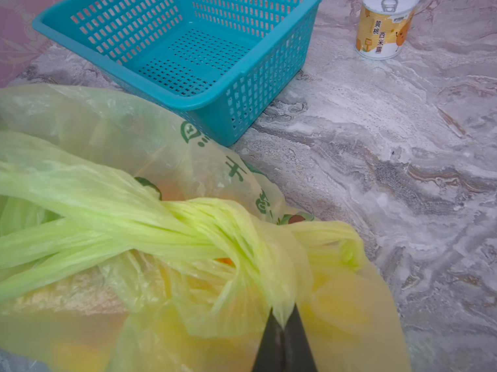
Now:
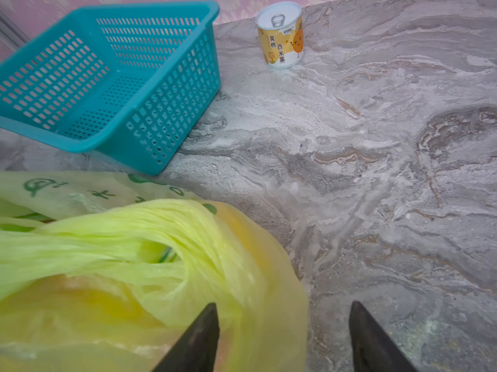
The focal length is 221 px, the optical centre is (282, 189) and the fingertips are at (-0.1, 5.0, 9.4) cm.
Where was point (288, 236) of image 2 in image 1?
[372, 251]
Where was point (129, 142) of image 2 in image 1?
[221, 108]
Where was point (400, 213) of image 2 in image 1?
out of view
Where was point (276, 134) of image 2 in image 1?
[364, 133]
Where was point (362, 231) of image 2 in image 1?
[461, 268]
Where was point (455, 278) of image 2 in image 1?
out of view
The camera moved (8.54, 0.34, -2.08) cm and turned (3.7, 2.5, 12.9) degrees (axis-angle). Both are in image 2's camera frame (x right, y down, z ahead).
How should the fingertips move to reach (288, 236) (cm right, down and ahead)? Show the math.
In image 1: (372, 251)
Lens distortion: small
Without the rotation = (372, 251) rotated by (-3.7, -2.5, -12.9) degrees = (376, 245)
Parallax in x = 376 - 288 = 88 px
Pixels from centre = 376 - 282 = 94 px
Depth = (focal length * move right - pixels from centre * move ahead) / parallax = (221 * 8.54 - 94 * (-2.08)) / 88 = (1887.34 - (-195.52)) / 88 = 2082.86 / 88 = 23.7 cm
Right of the camera ≈ 0.7 cm
Down from the camera ≈ 4.8 cm
From the fingertips = (right, down, depth) - fingertips = (0.7, 4.8, 23.7) - (-0.1, 5.0, 9.4) = (0.8, -0.2, 14.3) cm
Is that point where the fingertips would close? no
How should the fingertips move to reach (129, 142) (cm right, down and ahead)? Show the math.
In image 1: (221, 108)
Lens distortion: small
Without the rotation = (221, 108) rotated by (-3.7, -2.5, -12.9) degrees = (197, 139)
Parallax in x = 197 - 129 = 68 px
Pixels from centre = 197 - 282 = -85 px
Depth = (focal length * move right - pixels from centre * move ahead) / parallax = (221 * 8.54 - (-85) * (-2.08)) / 68 = (1887.34 - 176.8) / 68 = 1710.54 / 68 = 25.2 cm
Right of the camera ≈ -17.5 cm
Down from the camera ≈ -5.0 cm
From the fingertips = (right, down, depth) - fingertips = (-17.5, -5.0, 25.2) - (-0.1, 5.0, 9.4) = (-17.4, -10.0, 15.8) cm
Is that point where the fingertips would close? no
